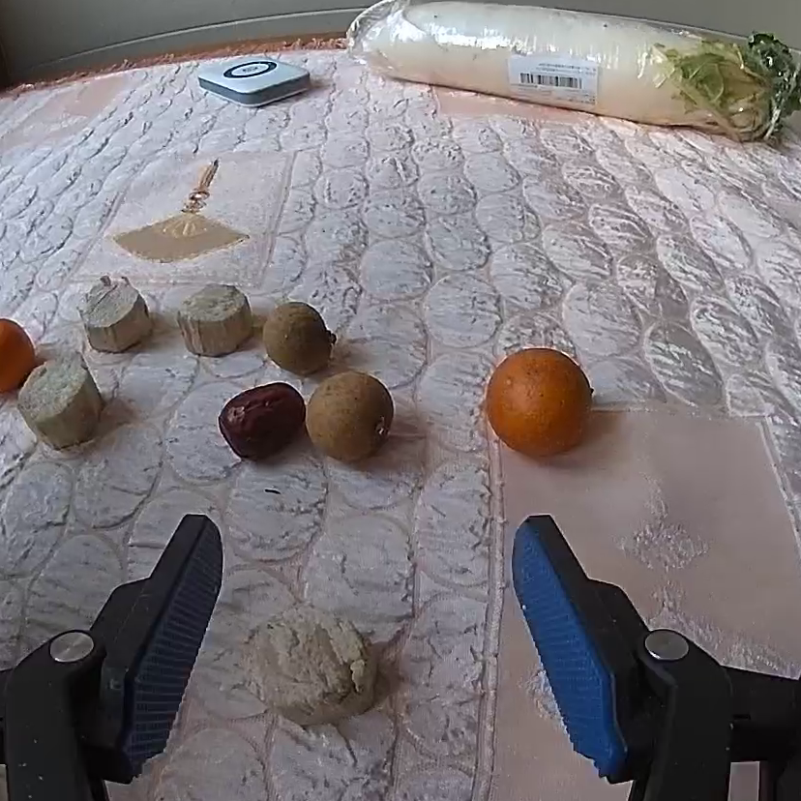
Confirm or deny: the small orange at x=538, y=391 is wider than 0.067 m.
no
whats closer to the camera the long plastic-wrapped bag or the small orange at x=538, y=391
small orange
